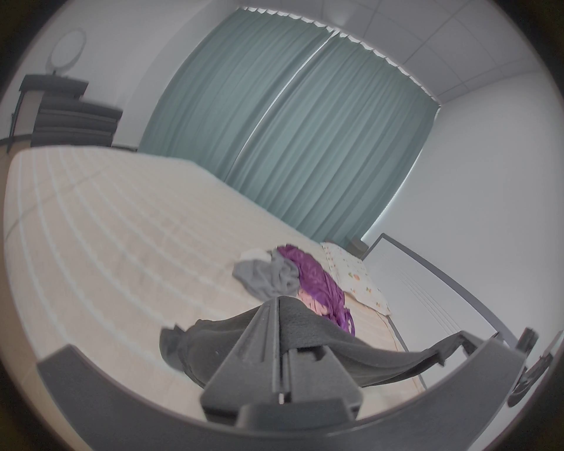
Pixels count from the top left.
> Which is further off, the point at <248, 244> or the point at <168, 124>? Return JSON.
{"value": "point at <168, 124>"}
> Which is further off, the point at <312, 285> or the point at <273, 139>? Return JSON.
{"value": "point at <273, 139>"}
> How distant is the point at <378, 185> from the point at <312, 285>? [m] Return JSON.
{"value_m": 1.53}
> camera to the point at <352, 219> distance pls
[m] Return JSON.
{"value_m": 1.64}
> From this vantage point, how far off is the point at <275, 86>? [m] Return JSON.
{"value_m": 1.32}
